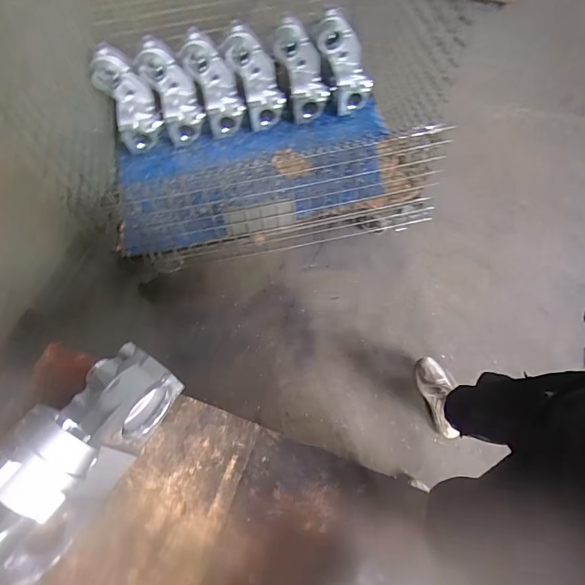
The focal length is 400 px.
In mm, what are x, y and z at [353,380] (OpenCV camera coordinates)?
(223, 321, 1451)

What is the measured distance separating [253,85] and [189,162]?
41.7cm

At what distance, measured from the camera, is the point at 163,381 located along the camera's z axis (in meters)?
0.793

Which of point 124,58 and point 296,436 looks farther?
point 124,58

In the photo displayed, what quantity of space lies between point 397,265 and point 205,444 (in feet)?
3.608

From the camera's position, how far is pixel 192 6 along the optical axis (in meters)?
1.737

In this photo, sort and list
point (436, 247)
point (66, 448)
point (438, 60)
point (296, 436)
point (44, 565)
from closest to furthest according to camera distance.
point (66, 448) → point (44, 565) → point (438, 60) → point (296, 436) → point (436, 247)

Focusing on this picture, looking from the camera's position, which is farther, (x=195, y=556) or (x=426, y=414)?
(x=426, y=414)

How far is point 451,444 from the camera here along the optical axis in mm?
1376

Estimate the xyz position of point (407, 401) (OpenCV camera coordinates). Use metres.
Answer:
(0.414, 0.392, 1.437)

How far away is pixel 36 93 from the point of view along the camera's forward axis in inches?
55.27

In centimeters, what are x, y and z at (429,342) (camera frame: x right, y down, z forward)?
(51.6, 18.8, 150.0)

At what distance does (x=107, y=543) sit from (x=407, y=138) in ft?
4.116

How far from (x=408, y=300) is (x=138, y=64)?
1.484 metres

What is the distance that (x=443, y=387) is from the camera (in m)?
1.283

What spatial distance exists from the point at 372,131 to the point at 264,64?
0.538 metres

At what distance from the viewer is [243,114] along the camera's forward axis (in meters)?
1.654

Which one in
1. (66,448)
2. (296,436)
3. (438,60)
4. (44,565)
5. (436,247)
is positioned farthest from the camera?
(436,247)

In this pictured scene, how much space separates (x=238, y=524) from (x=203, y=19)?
6.597 feet

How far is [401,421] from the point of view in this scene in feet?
4.638

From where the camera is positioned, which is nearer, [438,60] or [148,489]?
[148,489]

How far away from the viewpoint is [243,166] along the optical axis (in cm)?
119.5

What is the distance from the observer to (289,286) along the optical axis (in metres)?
1.549
